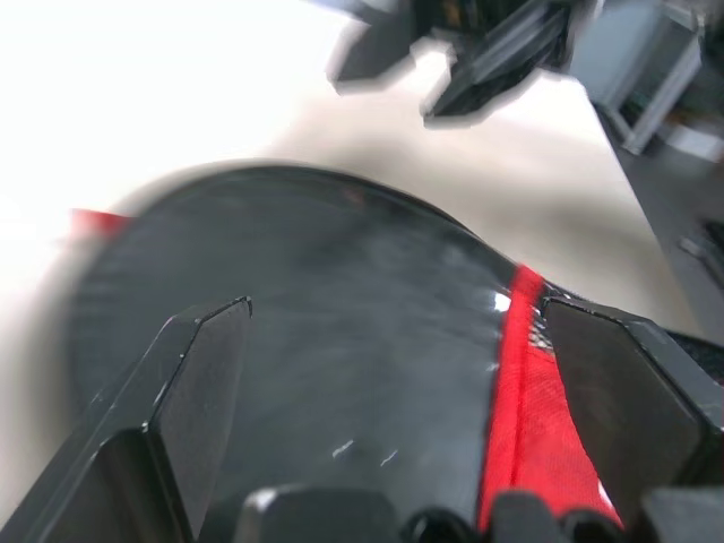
Between the case seen at (363,372) and the spot at pixel (51,257), how far is it? No need to be exact. Spell it out.
=> Thirteen centimetres
Tell me how much more distant the spot at pixel (434,302) is than the case seen at (363,372). No need to be exact. Spell it out.
=> Four centimetres
Camera distance of the spot at pixel (388,410)? No need to be exact. Spell it out.
=> Seventeen centimetres
Are the camera and the spot at pixel (533,266) separated by more than 37 centimetres? (yes/no)
=> No
What's the length of the vector from the spot at pixel (388,410) to the spot at pixel (533,266)? No need to be exact. Spell it out.
=> Thirteen centimetres
